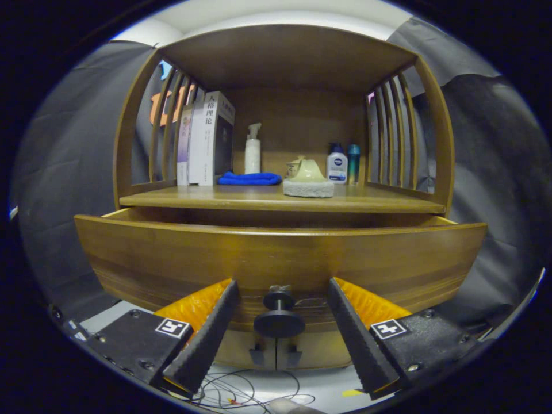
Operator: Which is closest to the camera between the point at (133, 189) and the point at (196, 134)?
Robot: the point at (133, 189)
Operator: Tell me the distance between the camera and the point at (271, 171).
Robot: 57.2 centimetres
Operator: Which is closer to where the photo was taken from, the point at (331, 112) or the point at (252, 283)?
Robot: the point at (252, 283)
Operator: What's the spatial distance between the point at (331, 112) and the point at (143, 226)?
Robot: 60.7 centimetres
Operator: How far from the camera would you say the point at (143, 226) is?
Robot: 14.1 centimetres
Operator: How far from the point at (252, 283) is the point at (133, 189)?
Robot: 29.9 centimetres
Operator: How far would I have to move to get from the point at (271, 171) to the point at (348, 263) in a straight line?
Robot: 47.3 centimetres
